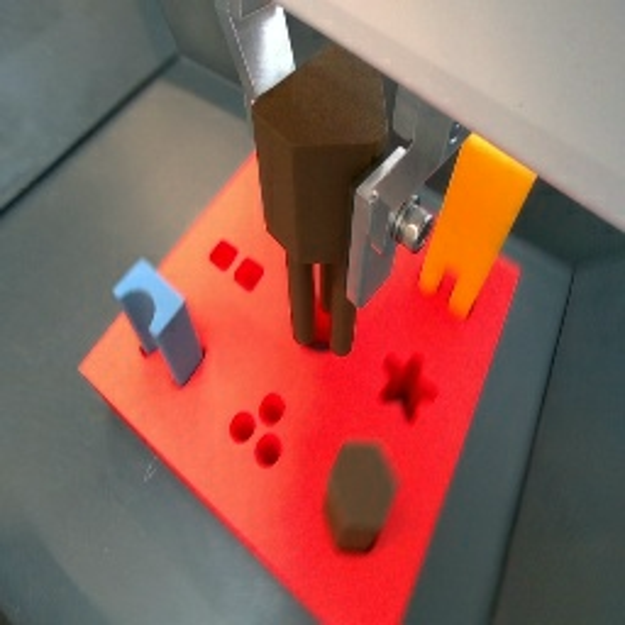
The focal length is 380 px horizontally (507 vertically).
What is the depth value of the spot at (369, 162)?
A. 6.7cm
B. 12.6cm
B.
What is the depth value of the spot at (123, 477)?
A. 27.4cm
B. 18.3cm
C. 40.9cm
A.
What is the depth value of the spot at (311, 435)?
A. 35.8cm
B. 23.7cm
B.
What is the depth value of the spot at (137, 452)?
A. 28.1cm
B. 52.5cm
A.
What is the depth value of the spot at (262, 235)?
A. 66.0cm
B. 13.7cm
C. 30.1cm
C.
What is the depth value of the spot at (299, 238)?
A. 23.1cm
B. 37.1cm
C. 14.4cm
C.
